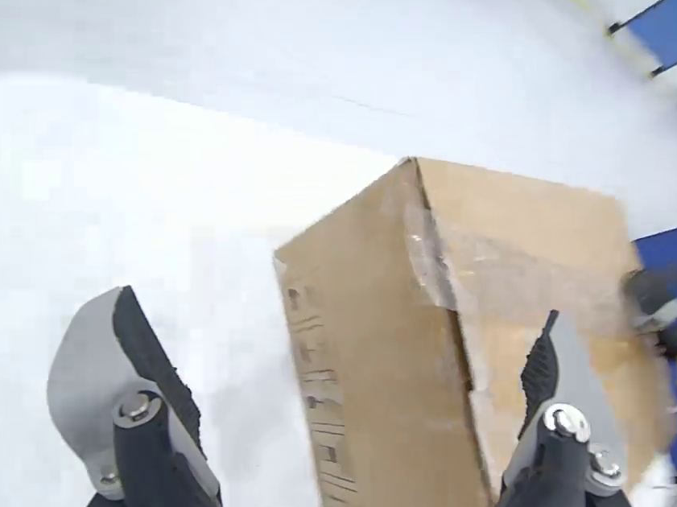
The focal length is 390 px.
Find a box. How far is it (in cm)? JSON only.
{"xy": [418, 297], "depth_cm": 19.1}
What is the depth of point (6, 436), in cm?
19.3
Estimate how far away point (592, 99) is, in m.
2.851
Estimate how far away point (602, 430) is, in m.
0.085
